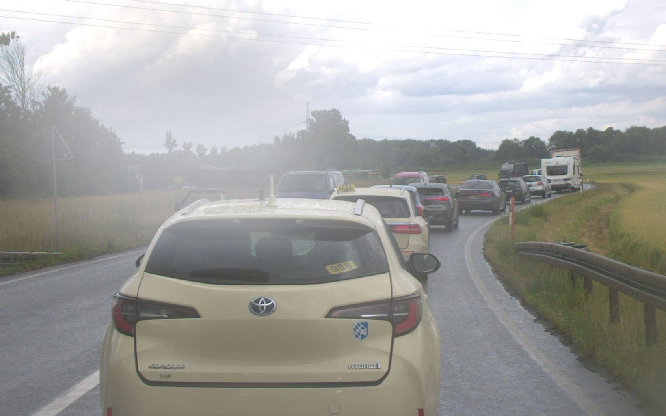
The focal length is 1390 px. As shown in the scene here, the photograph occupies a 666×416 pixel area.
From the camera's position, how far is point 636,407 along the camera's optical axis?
9998 millimetres

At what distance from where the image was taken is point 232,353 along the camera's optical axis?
639cm

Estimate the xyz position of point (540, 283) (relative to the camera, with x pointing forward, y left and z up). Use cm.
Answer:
(1985, -296, -106)

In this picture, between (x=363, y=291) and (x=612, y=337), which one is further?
(x=612, y=337)

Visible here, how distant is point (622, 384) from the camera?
423 inches

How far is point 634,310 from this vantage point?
49.9 feet

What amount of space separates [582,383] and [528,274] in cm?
1141

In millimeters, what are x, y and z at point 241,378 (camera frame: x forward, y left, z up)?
(6416, 424, -780)

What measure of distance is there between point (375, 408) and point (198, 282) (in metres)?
1.08

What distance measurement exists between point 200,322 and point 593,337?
24.5ft

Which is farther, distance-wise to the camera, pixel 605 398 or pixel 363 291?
pixel 605 398

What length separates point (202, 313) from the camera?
6.41 metres

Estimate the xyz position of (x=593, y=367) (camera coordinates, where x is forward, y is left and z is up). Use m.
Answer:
(11.79, -2.20, -1.34)

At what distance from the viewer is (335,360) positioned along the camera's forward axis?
252 inches

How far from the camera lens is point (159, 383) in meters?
6.42

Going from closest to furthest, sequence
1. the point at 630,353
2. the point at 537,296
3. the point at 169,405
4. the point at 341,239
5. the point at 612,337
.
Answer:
the point at 169,405, the point at 341,239, the point at 630,353, the point at 612,337, the point at 537,296

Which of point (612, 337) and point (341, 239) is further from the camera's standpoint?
point (612, 337)

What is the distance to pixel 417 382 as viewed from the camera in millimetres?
6432

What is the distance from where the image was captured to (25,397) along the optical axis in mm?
10174

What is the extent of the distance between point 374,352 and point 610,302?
33.2 ft

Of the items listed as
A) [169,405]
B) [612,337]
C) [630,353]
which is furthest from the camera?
[612,337]

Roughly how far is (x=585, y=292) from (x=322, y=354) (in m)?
11.6

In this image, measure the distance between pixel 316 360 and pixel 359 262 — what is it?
0.71m
